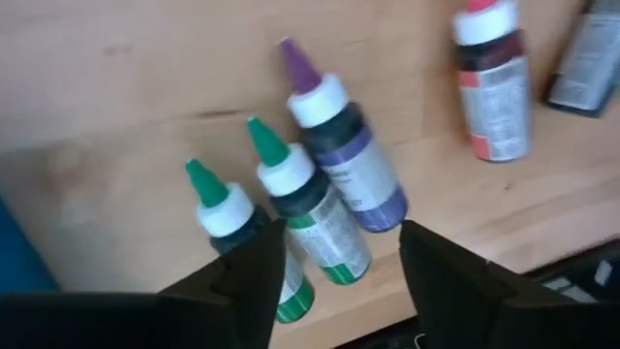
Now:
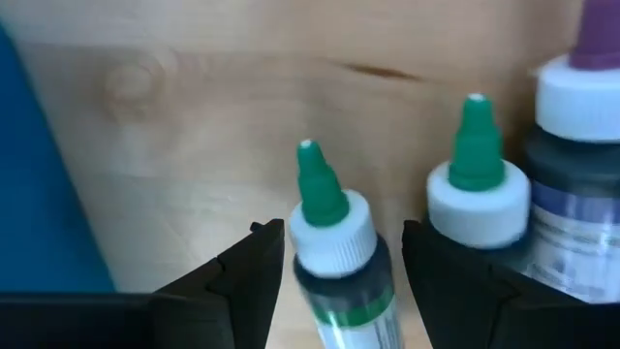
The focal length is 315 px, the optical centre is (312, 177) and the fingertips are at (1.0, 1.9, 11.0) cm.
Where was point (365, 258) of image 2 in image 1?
[247, 217]
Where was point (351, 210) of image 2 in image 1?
[230, 193]
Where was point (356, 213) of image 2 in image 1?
[234, 193]
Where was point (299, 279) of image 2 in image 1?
[210, 244]
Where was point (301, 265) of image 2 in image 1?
[210, 234]
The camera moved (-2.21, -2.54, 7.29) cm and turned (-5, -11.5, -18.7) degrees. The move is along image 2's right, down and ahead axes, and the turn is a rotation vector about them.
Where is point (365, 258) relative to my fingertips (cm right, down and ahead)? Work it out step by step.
Match in image 1: (247, 217)
Lens distortion: small
Without the rotation = (247, 217) rotated by (5, 11.5, 18.7) degrees = (306, 177)
Shift in y = 177 − 258 = -81 px
Pixels from centre = 177 − 177 = 0 px
Depth = (focal length × move down − pixels from centre × move ahead) / shift = (315 × (-2.54) − 0 × 7.29) / (-81) = (-800.1 − 0) / (-81) = -800.1 / (-81) = 9.9 cm
Right of the camera = (x − centre x) × depth / focal length = (365 − 312) × 9.9 / 315 = 1.7 cm
Down from the camera = (y − centre y) × depth / focal length = (258 − 177) × 9.9 / 315 = 2.5 cm
Offset = (right, down, depth) − fingertips = (1.7, 2.5, 9.9) − (1.0, 1.9, 11.0) = (0.7, 0.6, -1.1) cm
Is that point where the fingertips would close? yes
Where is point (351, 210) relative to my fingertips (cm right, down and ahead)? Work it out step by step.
Match in image 1: (230, 193)
Lens distortion: small
Without the rotation = (230, 193) rotated by (5, 11.5, 18.7) degrees = (297, 150)
Shift in y = 150 − 210 = -60 px
Pixels from centre = 150 − 177 = -27 px
Depth = (focal length × move down − pixels from centre × move ahead) / shift = (315 × (-2.54) − (-27) × 7.29) / (-60) = (-800.1 − (-196.83)) / (-60) = -603.27 / (-60) = 10.1 cm
Right of the camera = (x − centre x) × depth / focal length = (351 − 312) × 10.1 / 315 = 1.3 cm
Down from the camera = (y − centre y) × depth / focal length = (210 − 177) × 10.1 / 315 = 1.1 cm
Offset = (right, down, depth) − fingertips = (1.3, 1.1, 10.1) − (1.0, 1.9, 11.0) = (0.3, -0.8, -0.9) cm
Is that point where the fingertips would close? maybe
